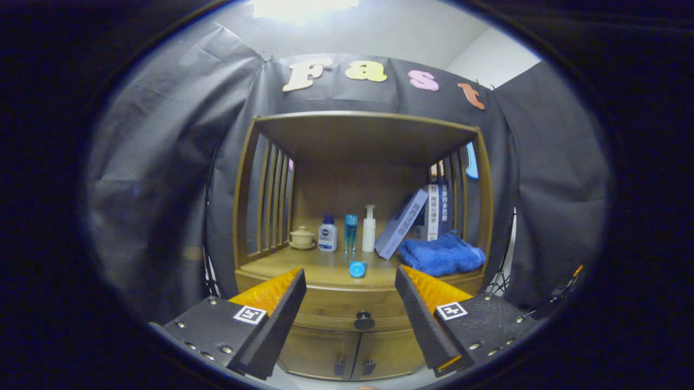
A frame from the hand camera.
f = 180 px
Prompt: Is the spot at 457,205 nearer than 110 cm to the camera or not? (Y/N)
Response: Y

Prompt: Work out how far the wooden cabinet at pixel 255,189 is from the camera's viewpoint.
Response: 67 cm

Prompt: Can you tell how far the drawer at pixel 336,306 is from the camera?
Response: 28 cm

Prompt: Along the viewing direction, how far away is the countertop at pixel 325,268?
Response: 39 cm

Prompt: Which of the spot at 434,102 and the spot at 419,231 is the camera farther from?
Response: the spot at 434,102

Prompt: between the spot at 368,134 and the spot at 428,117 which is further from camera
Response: the spot at 428,117

